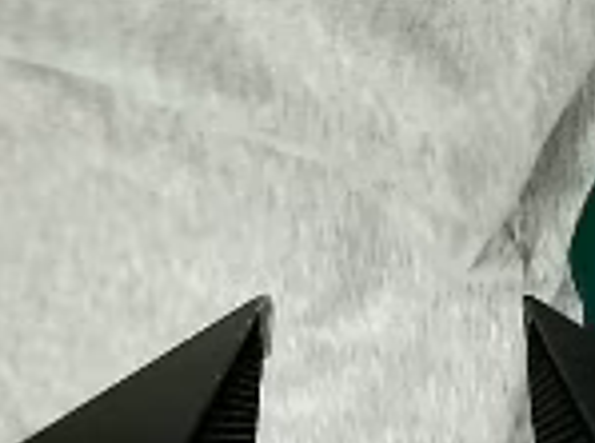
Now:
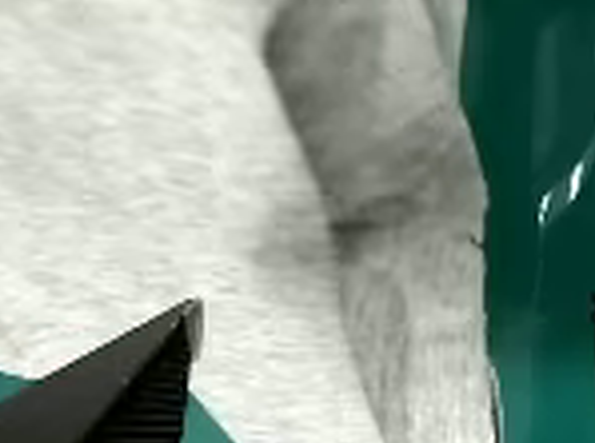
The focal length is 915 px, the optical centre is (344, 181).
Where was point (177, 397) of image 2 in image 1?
on the gripper
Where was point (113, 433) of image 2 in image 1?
on the gripper
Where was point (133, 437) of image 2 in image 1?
on the gripper
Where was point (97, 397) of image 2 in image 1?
on the gripper
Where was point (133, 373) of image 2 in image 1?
on the gripper
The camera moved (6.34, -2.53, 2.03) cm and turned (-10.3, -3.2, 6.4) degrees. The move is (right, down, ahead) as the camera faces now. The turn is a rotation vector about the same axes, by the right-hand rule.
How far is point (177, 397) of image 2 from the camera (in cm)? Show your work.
Same point in image 1: it moves with the camera, so can't triangulate
Estimated depth: about 15.7 cm
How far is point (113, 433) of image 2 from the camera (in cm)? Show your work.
Same point in image 1: it moves with the camera, so can't triangulate
Estimated depth: about 13.0 cm
